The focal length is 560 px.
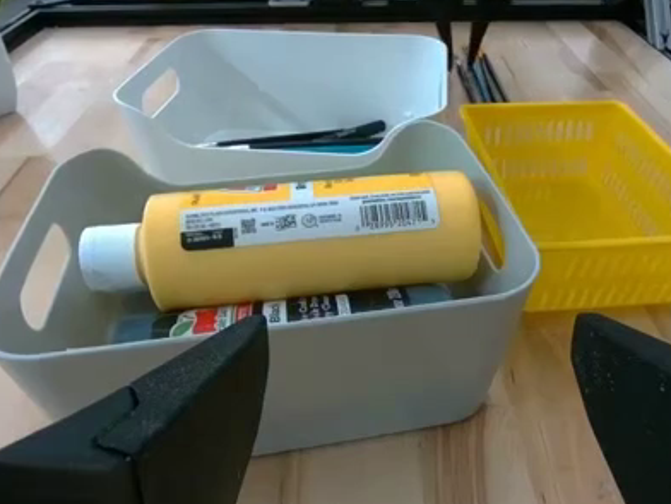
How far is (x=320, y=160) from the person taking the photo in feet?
1.03

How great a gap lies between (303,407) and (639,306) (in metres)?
0.19

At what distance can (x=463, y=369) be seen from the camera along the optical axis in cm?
21.1

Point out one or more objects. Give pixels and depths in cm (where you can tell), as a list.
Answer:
- grey bin [60, 276]
- yellow paint bottle [300, 235]: 22.1 cm

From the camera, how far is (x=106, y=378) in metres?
0.18

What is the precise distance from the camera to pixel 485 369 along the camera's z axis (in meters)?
0.21

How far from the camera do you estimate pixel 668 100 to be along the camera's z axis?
49.0cm

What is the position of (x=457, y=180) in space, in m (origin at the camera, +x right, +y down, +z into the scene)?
(0.052, -0.030, 0.232)

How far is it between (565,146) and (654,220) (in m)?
0.09

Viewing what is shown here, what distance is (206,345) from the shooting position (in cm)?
9.2

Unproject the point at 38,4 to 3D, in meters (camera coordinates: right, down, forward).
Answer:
(-0.368, -0.308, 0.703)

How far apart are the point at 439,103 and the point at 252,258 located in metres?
0.19

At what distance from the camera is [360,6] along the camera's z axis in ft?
2.21

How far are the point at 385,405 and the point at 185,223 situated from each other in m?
0.11

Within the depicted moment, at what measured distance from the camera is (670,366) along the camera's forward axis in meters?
0.08

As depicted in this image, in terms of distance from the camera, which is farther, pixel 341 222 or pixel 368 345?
pixel 341 222

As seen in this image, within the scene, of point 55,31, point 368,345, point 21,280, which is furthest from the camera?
point 55,31

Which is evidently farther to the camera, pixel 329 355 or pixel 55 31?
pixel 55 31
